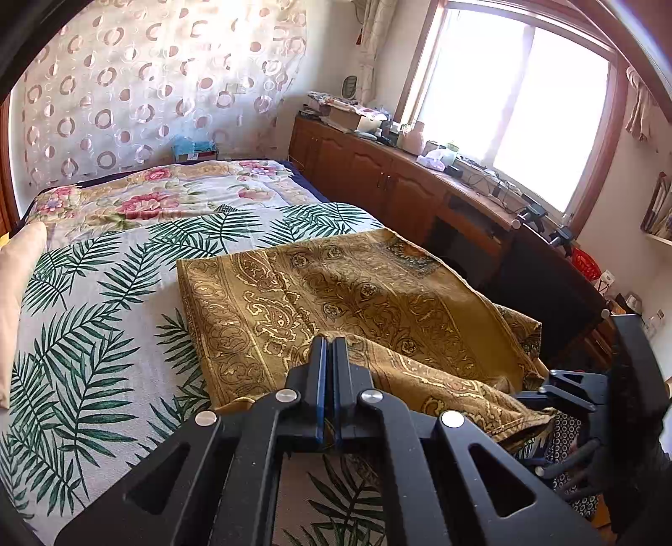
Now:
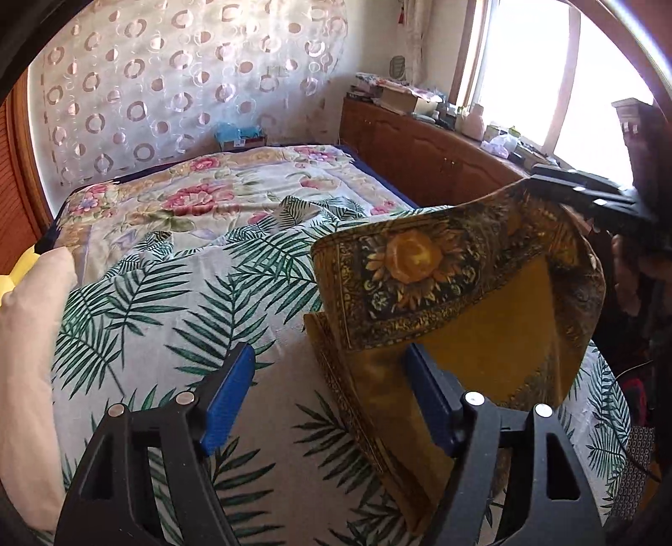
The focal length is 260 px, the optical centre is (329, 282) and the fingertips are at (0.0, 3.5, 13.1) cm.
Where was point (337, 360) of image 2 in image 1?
[187, 282]
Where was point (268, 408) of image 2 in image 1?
[144, 315]
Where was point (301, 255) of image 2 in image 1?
[194, 232]
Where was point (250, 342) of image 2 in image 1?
[146, 280]
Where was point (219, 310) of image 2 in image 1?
[133, 262]
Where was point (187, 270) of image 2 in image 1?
[120, 240]
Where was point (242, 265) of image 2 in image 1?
[154, 238]
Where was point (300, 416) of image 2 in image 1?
[162, 321]
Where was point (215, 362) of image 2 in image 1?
[123, 290]
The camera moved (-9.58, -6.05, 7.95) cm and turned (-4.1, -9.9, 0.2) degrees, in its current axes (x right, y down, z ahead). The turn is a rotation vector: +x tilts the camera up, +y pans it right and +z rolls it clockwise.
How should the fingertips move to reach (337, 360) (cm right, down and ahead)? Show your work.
In image 1: (187, 282)
Lens distortion: too large to triangulate
Depth by eye ≈ 15.5 cm
Right of the camera ≈ 0.5 cm
Down from the camera ≈ 4.9 cm
Offset = (right, down, depth) − fingertips = (0.5, 4.9, 15.5) − (0.0, 3.5, 13.1) = (0.5, 1.4, 2.4) cm
Would closing now pinch that exact spot? no
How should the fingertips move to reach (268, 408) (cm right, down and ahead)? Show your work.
In image 1: (144, 315)
Lens distortion: noticeable, but triangulation still works here
Without the rotation = (144, 315) rotated by (4.1, 9.9, -0.2) degrees = (206, 294)
Shift in y = 294 − 408 = -114 px
Pixels from centre = 294 − 282 = 12 px
Depth = (focal length × move down − pixels from centre × move ahead) / shift = (260 × (-6.05) − 12 × 7.95) / (-114) = (-1573 − 95.4) / (-114) = -1668.4 / (-114) = 14.6 cm
Right of the camera ≈ -3.8 cm
Down from the camera ≈ 7.9 cm
Offset = (right, down, depth) − fingertips = (-3.8, 7.9, 14.6) − (0.0, 3.5, 13.1) = (-3.8, 4.4, 1.5) cm
Would closing now pinch that exact spot? no
